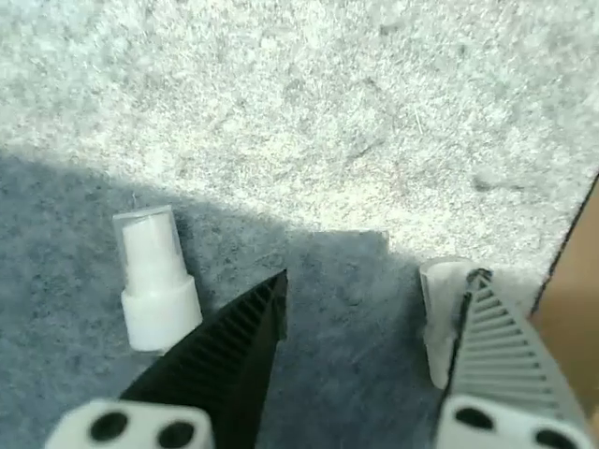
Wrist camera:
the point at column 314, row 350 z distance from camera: 0.154 m
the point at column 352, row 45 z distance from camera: 0.132 m
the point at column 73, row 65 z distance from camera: 0.135 m
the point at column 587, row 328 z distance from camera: 0.124 m
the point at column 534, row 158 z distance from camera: 0.138 m
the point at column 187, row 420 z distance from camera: 0.076 m
